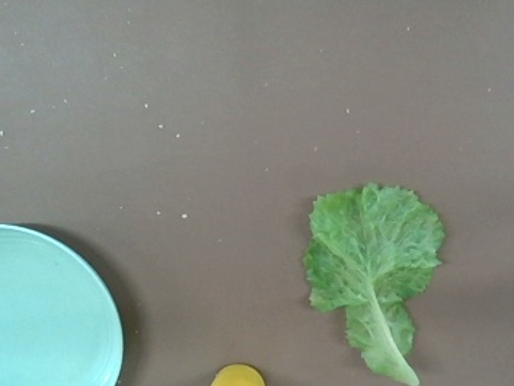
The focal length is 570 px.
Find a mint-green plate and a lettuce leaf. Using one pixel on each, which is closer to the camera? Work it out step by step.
Mint-green plate: pixel (10, 324), depth: about 50.8 cm
Lettuce leaf: pixel (370, 258), depth: about 46.0 cm
Compare the depths: 46.0 < 50.8
Closer to the camera: lettuce leaf
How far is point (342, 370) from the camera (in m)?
0.507
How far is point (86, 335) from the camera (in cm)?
50.5
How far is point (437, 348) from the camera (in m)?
0.496
